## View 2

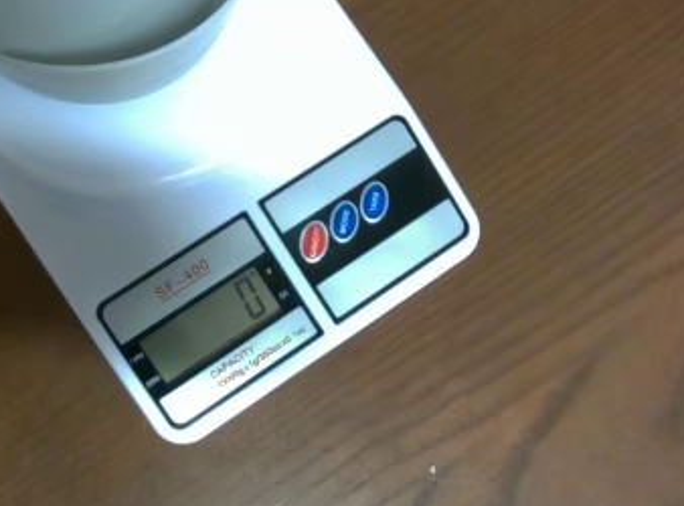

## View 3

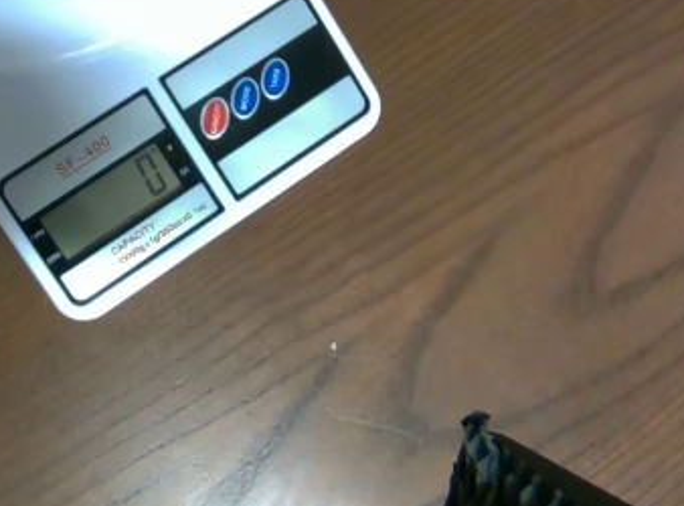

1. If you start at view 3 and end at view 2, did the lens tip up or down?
up
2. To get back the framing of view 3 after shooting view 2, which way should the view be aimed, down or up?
down
